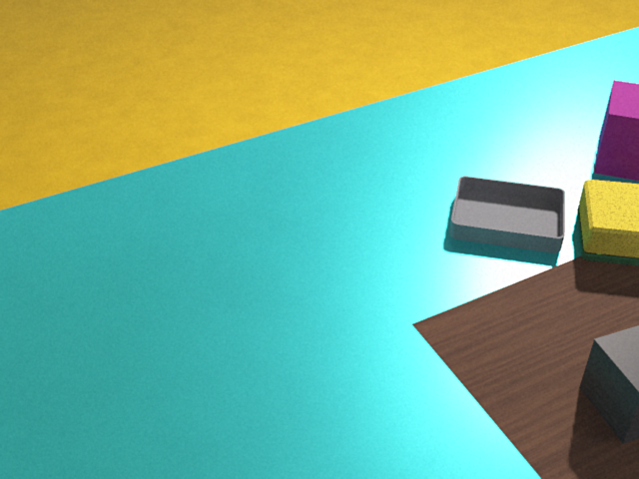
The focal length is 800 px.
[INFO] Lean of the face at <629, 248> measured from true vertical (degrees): 0°
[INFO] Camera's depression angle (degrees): 40°
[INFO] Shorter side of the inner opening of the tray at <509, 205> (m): 0.055 m
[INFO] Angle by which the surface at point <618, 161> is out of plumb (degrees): 0°
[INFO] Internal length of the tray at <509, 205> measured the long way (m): 0.073 m
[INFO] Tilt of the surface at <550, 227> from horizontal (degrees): 0°
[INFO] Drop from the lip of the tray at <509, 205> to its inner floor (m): 0.012 m
